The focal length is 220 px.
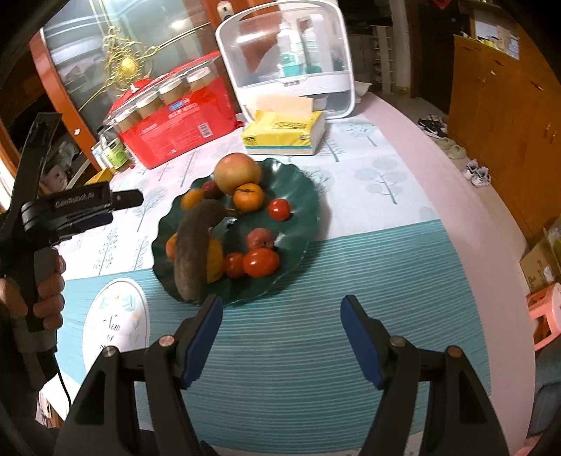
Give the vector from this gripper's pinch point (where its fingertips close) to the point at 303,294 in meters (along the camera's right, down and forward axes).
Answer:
(0.022, 0.019, 0.088)

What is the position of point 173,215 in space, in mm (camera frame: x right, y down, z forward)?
(-174, -41, 313)

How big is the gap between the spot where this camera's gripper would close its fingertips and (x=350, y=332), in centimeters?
4.8

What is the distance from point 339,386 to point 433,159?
0.374m

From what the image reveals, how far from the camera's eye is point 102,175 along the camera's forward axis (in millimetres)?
552

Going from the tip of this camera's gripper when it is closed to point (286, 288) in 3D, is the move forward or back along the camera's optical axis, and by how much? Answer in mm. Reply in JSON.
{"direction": "forward", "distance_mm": 96}

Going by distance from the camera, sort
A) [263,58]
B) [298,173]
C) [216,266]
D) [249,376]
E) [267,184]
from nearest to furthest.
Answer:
[249,376]
[216,266]
[298,173]
[267,184]
[263,58]

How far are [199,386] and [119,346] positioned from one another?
0.157m

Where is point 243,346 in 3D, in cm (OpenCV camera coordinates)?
(-3.9, 10.7, 19.9)

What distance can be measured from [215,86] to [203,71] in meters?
0.049

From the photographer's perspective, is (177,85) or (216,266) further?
(177,85)

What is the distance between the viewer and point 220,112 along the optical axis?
1.415ft

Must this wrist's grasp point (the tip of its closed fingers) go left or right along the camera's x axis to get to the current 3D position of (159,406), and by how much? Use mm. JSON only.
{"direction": "left", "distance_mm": 38}

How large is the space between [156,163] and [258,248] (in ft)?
1.538

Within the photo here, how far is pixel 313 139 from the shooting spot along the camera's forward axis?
1.080ft

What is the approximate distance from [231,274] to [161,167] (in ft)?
1.439

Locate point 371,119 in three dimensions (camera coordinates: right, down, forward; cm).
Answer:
(20.1, -27.2, 39.3)

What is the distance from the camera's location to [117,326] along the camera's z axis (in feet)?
0.792

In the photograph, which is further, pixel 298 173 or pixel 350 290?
pixel 298 173

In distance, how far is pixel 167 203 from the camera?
374 millimetres

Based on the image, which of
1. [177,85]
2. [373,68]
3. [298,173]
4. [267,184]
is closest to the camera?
[298,173]

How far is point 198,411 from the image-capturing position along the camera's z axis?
16.2 cm

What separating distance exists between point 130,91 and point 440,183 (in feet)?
2.216

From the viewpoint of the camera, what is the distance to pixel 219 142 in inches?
18.49

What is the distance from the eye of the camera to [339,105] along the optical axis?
0.389 m

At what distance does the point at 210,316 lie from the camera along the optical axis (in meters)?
0.098

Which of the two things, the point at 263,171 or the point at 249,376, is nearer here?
the point at 249,376
